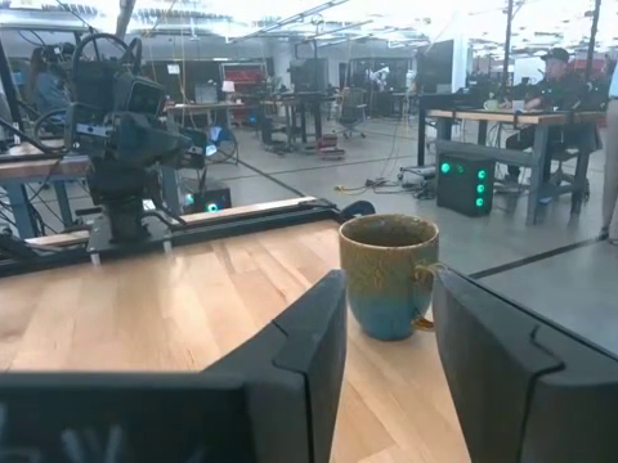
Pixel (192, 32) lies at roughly 387.5 cm from the camera.
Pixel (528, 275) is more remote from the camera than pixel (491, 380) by 249.7 cm.
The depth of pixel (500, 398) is 6.8 cm.
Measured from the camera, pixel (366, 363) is 40.1 cm away.
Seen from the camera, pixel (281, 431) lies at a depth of 5.3 cm.
